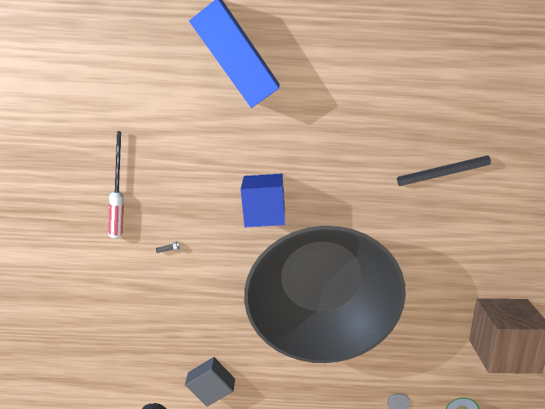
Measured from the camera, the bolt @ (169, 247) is 15.6 inches away.
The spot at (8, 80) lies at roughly 13.8 inches from the camera.
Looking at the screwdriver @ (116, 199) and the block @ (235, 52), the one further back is the screwdriver.
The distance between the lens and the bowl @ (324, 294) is 16.3 inches.
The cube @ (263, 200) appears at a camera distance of 13.8 inches.
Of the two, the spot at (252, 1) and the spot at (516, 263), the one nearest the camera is the spot at (252, 1).
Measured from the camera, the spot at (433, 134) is 14.2 inches away.
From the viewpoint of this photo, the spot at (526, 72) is 13.5 inches away.
